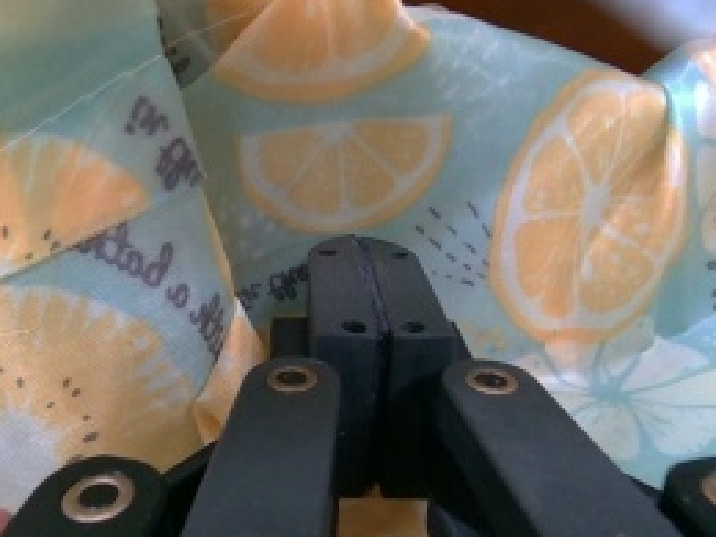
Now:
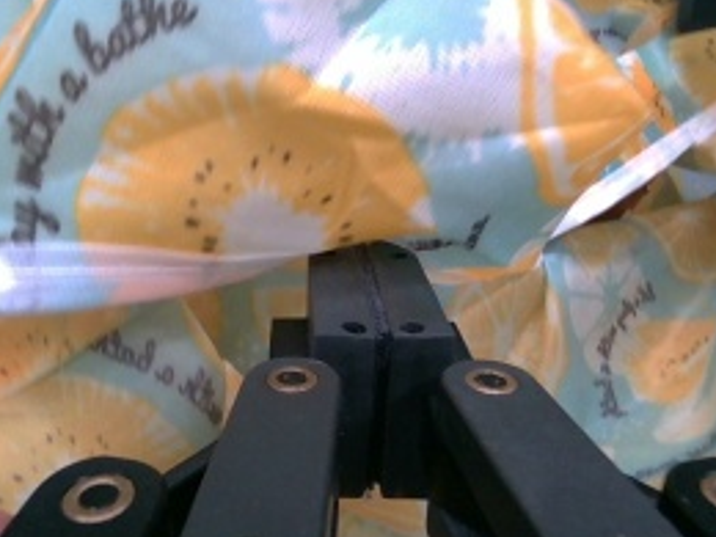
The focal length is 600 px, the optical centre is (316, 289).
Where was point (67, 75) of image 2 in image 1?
out of view
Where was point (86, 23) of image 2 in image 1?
out of view
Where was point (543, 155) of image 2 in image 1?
out of view
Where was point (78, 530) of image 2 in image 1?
on the gripper
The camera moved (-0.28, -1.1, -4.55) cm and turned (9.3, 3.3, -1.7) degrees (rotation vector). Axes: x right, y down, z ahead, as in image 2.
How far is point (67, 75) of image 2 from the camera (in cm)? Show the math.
Match in image 1: out of view, so can't triangulate
Estimated depth ~ 9.2 cm
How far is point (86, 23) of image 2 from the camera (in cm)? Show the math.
Match in image 1: out of view, so can't triangulate
Estimated depth ~ 8.9 cm
